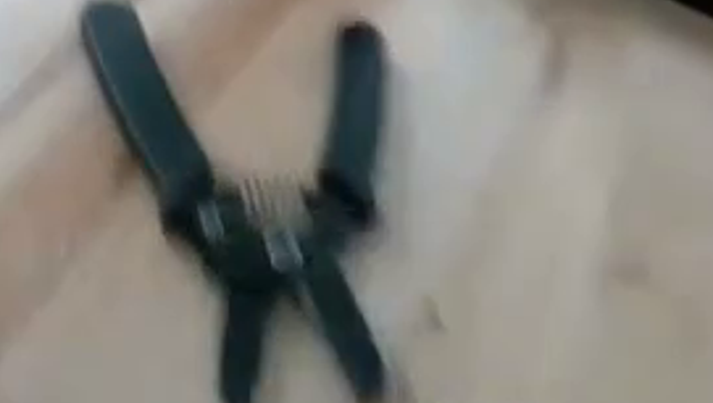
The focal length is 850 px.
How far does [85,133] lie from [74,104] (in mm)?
13

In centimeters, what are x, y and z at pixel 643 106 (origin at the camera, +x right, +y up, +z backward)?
(11.2, 3.7, -33.4)

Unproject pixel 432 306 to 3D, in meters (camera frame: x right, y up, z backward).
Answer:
(0.022, -0.030, -0.242)

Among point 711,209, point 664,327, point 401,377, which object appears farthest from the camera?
point 711,209

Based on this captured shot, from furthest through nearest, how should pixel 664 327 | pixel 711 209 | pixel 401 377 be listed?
pixel 711 209
pixel 664 327
pixel 401 377

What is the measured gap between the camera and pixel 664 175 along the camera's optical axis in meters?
0.31

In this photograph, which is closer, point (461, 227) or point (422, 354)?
point (422, 354)

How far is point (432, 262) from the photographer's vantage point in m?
0.26

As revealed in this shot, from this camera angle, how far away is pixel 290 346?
22.3 cm

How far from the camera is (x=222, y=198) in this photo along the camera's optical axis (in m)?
0.25

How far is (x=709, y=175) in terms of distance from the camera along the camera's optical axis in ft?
1.03

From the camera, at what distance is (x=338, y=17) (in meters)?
0.33

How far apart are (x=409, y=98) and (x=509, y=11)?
8.1 cm

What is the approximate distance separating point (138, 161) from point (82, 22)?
0.06 meters

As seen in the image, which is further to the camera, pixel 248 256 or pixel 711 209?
pixel 711 209

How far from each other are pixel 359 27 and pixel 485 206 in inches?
3.54

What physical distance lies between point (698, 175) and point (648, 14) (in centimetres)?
10.1

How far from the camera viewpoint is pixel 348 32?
0.32 m

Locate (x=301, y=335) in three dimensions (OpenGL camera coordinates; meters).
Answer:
(-0.014, -0.036, -0.226)

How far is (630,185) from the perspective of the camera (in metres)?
0.30

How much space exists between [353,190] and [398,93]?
5.9 centimetres

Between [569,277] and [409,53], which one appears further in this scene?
[409,53]

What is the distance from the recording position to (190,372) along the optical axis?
0.21 m
